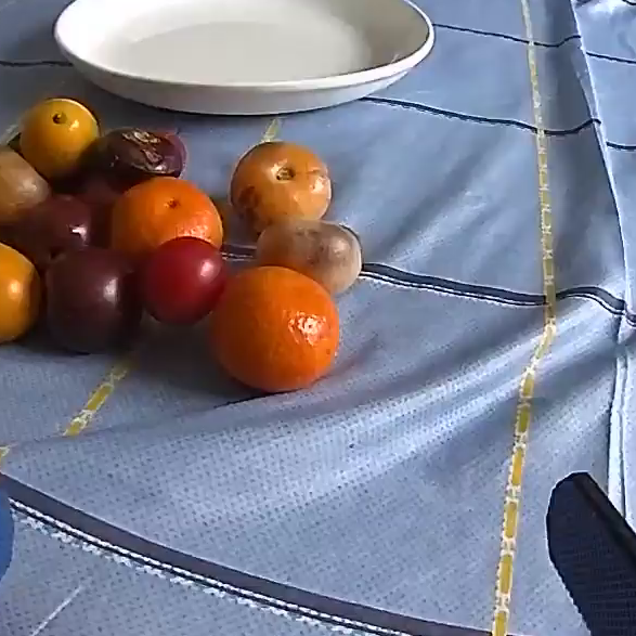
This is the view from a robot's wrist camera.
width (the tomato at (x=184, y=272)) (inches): 1.2
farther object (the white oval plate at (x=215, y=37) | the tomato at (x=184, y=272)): white oval plate
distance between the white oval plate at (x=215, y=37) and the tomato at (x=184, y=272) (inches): 11.7
